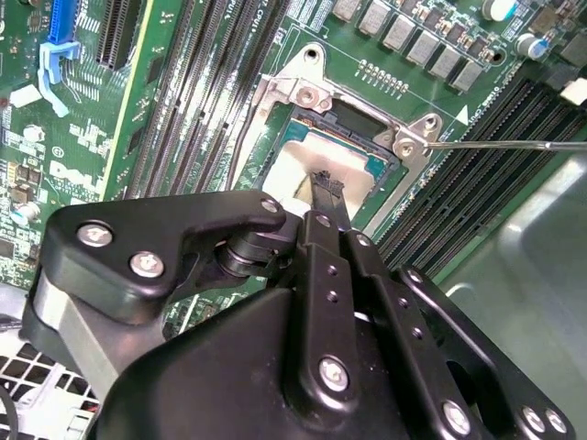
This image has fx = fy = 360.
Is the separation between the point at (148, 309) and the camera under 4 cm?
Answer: no
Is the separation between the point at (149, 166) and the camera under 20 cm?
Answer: yes
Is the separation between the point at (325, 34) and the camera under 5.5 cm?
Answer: no
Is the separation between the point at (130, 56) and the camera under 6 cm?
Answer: no
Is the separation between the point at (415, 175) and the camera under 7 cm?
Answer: no
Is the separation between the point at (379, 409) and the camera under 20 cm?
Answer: yes
